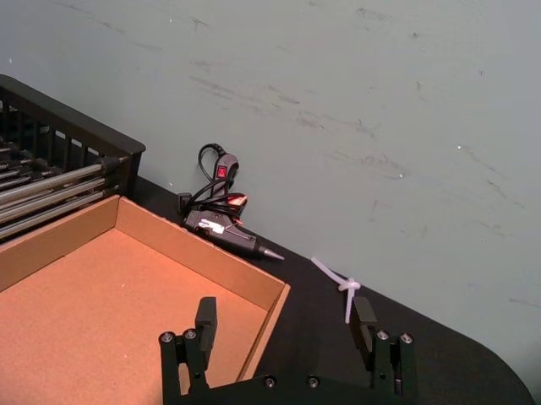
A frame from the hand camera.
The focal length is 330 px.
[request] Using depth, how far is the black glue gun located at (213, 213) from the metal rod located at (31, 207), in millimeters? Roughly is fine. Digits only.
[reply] 178
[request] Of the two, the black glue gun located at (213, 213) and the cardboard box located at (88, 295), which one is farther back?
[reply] black glue gun
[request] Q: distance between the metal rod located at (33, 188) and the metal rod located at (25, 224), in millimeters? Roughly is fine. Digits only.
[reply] 30
